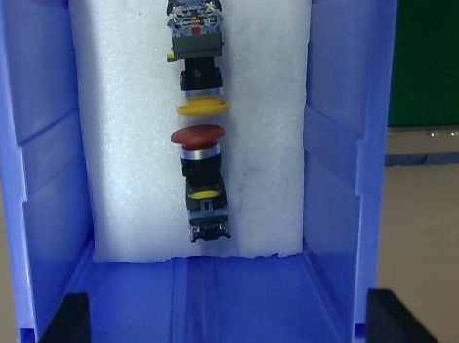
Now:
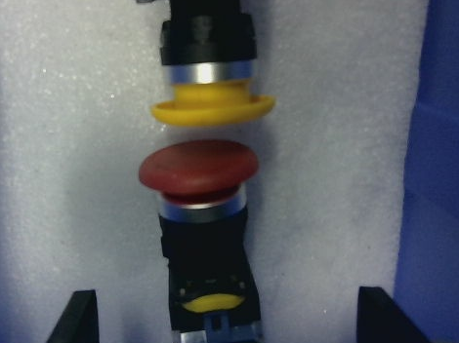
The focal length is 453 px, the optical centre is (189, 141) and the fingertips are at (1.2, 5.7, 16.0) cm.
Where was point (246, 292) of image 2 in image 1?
[219, 190]
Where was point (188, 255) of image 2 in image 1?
[194, 174]
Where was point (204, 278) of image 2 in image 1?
[201, 185]
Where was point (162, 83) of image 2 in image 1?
[181, 98]
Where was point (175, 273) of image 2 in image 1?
[188, 182]
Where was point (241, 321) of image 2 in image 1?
[218, 205]
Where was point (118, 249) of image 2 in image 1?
[160, 180]
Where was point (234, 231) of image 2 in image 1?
[215, 163]
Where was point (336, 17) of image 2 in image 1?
[263, 64]
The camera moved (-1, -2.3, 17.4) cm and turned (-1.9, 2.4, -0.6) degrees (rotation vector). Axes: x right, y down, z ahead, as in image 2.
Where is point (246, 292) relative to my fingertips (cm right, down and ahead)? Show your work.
Match in image 1: (219, 190)
Lens distortion: small
Without the rotation = (219, 190) rotated by (1.9, -2.4, 0.6) degrees = (199, 175)
Parallax in y = 175 - 292 = -117 px
Pixels from centre = 175 - 141 = 34 px
Depth = (focal length * move down - pixels from centre * move ahead) / parallax = (453 * (-2.3) - 34 * 17.4) / (-117) = (-1041.9 - 591.6) / (-117) = -1633.5 / (-117) = 14.0 cm
Right of the camera = (x - centre x) * depth / focal length = (246 - 189) * 14.0 / 453 = 1.8 cm
Down from the camera = (y - centre y) * depth / focal length = (292 - 141) * 14.0 / 453 = 4.7 cm
From the fingertips = (right, down, depth) - fingertips = (1.8, 4.7, 14.0) - (1.2, 5.7, 16.0) = (0.6, -1.0, -2.0) cm
Between the fingers? maybe
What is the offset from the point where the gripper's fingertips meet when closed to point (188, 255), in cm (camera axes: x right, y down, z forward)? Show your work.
Match in image 1: (194, 174)
Lens distortion: small
Without the rotation = (194, 174) rotated by (1.9, -2.4, 0.6) degrees = (175, 159)
Parallax in y = 159 - 255 = -96 px
Pixels from centre = 159 - 141 = 18 px
Depth = (focal length * move down - pixels from centre * move ahead) / parallax = (453 * (-2.3) - 18 * 17.4) / (-96) = (-1041.9 - 313.2) / (-96) = -1355.1 / (-96) = 14.1 cm
Right of the camera = (x - centre x) * depth / focal length = (188 - 189) * 14.1 / 453 = 0.0 cm
Down from the camera = (y - centre y) * depth / focal length = (255 - 141) * 14.1 / 453 = 3.5 cm
From the fingertips = (right, down, depth) - fingertips = (0.0, 3.5, 14.1) - (1.2, 5.7, 16.0) = (-1.2, -2.2, -1.9) cm
Between the fingers? no
